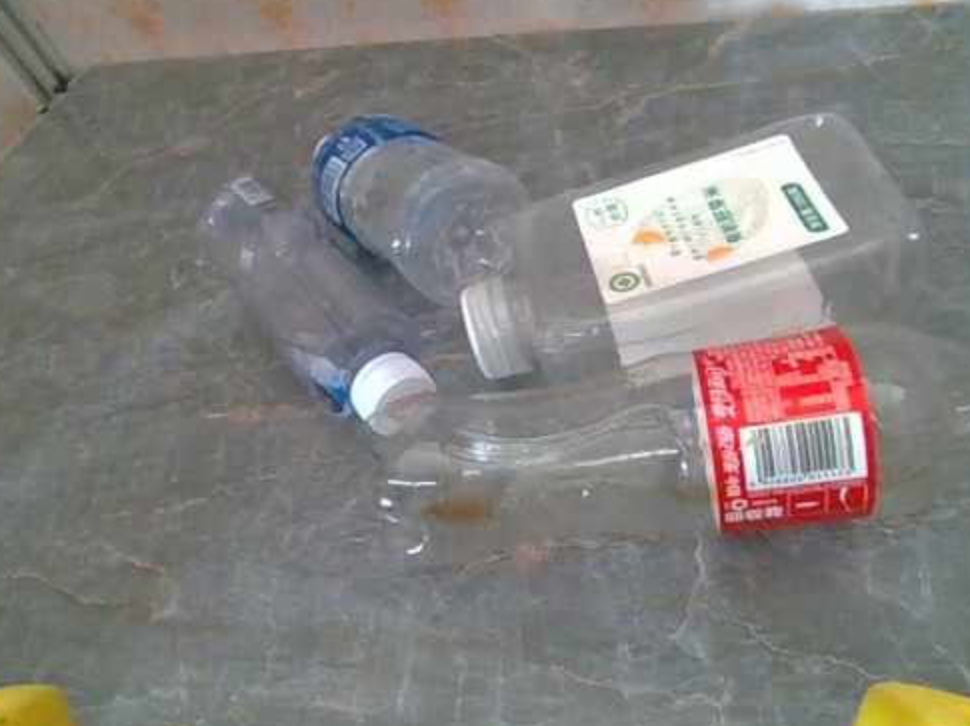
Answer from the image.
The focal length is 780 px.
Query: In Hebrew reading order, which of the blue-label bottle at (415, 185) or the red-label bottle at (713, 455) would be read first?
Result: the red-label bottle
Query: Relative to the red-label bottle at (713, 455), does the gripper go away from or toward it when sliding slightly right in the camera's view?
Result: toward
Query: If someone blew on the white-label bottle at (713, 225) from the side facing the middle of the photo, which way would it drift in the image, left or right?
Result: right
